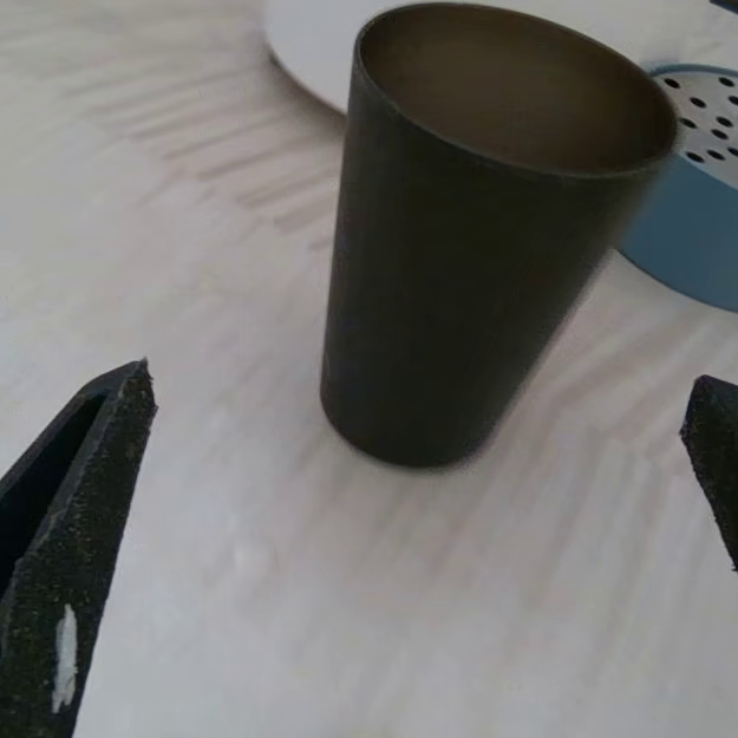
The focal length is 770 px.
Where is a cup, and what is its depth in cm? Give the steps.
Pixel: (446, 283)
Opposite edges: (337, 224), (605, 252)
Size in pixels = sqrt((605 - 337)**2 + (252 - 224)**2) = 269 px
True size ~ 6.5 cm
Depth = focal length * true size / size in pixels = 770 * 6.5 / 269 = 18.6 cm
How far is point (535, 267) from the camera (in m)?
0.174
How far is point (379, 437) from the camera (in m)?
0.234
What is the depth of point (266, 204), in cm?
32.1
